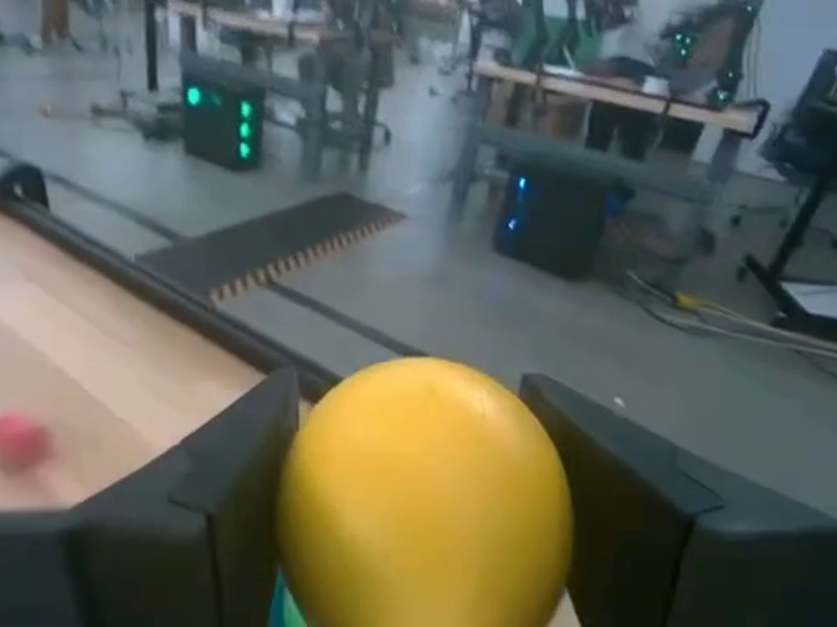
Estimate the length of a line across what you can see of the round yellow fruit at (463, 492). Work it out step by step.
Actual size: about 4.1 cm
Edges: (281, 492), (567, 492)
Size in pixels = 567 - 281 = 286 px
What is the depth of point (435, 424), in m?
0.080
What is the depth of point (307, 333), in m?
2.023
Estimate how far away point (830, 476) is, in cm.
166.4
